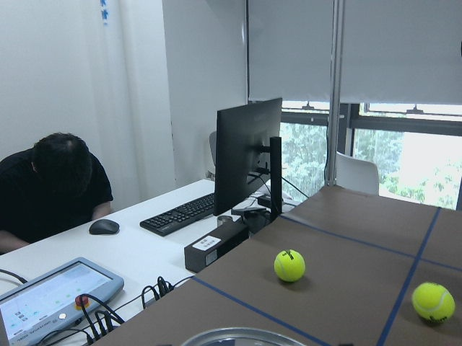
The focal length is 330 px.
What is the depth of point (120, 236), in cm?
117.8
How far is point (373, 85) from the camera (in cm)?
242.2
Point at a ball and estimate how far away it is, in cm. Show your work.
Pixel: (289, 262)
Edge pixels: (289, 249), (289, 281)
Apparent size = 281 − 249 = 32 px
True size ≈ 6.8 cm
Depth = focal length × true size ÷ apparent size = 330 × 6.8 ÷ 32 = 70.1 cm
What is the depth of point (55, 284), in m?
0.869
